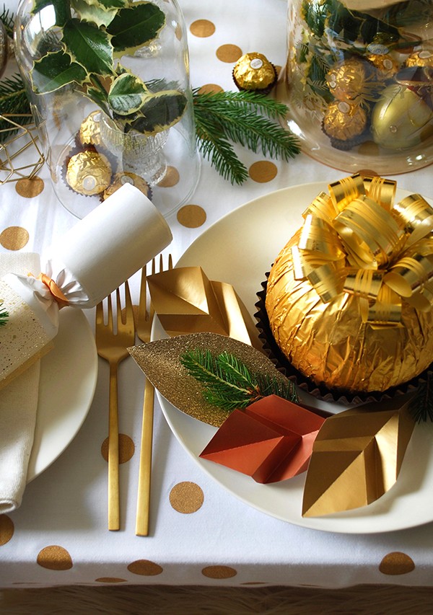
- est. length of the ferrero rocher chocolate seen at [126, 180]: 32 millimeters.
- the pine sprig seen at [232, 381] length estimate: 75 millimeters.
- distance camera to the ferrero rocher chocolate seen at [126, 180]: 723 millimeters.
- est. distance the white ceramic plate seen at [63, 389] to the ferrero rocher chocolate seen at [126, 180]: 182 millimeters.
